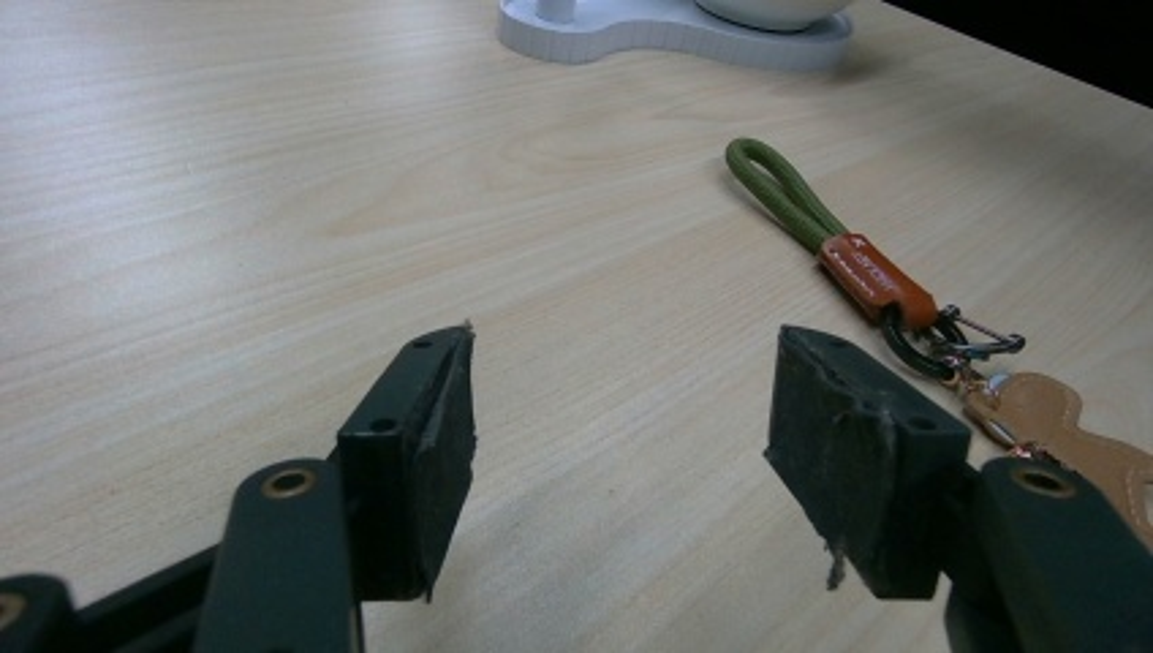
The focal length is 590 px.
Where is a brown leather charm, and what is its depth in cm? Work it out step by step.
Location: (866, 273)
Endpoints: (825, 240), (924, 329)
Apparent span = sqrt((924 - 825)**2 + (329 - 240)**2) = 133 px
True span ~ 4.3 cm
Distance from the camera = focal length * true span / apparent span = 590 * 4.3 / 133 = 19.1 cm
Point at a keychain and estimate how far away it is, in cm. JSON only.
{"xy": [1023, 406], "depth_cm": 16.5}
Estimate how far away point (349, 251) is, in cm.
17.3
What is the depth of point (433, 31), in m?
0.299
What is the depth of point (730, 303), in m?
0.186
